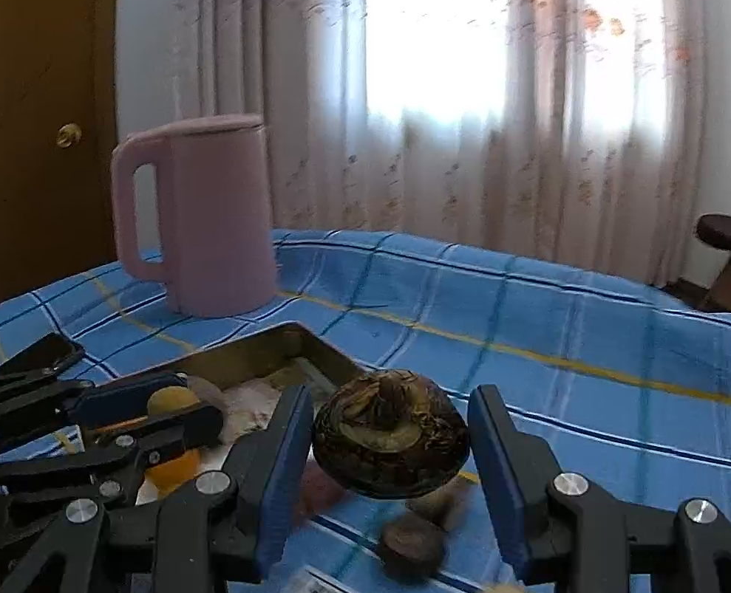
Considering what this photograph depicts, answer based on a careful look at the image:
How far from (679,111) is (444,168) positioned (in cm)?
142.9

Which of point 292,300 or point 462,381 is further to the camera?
point 292,300

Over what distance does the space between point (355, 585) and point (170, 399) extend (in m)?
0.14

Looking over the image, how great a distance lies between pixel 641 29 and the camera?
4.791 feet

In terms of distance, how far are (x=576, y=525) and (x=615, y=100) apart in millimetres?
1952

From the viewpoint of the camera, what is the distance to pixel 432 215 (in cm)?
133.5

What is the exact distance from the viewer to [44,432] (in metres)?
0.16

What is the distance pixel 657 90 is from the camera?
5.194 ft

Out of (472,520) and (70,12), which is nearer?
(472,520)

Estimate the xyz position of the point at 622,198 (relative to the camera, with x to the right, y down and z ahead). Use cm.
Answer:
(116.1, -43.8, 178.3)

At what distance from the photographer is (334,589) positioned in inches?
7.97

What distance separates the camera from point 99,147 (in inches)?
37.59

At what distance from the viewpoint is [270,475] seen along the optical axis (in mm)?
79

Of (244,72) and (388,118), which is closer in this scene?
(244,72)

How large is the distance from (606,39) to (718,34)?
1003 mm

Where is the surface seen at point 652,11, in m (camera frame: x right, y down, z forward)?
(1.272, -1.271, 1.425)

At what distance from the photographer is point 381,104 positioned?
3.724 ft
